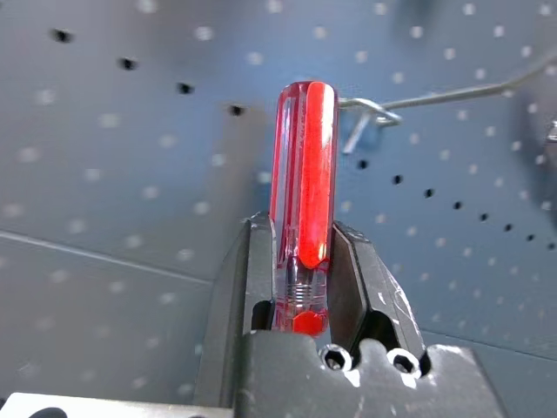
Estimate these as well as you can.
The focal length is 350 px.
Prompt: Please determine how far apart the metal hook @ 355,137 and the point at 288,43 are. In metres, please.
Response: 0.057 metres

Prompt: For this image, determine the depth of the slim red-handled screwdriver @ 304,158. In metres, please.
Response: 0.118 metres

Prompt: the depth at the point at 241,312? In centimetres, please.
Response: 7.5 centimetres

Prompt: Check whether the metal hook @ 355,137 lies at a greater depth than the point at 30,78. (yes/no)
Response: Yes

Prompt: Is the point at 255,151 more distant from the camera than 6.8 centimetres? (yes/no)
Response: Yes

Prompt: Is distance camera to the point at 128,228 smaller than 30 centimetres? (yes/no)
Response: Yes

